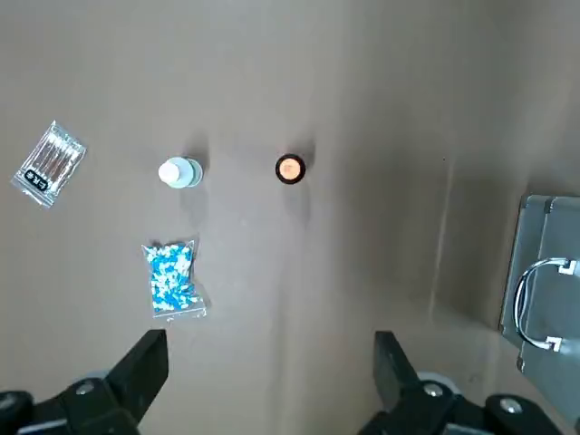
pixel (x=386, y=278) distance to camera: 60.7 cm
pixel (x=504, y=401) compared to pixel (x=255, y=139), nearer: Pixel (x=504, y=401)
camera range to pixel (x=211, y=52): 56.7 cm
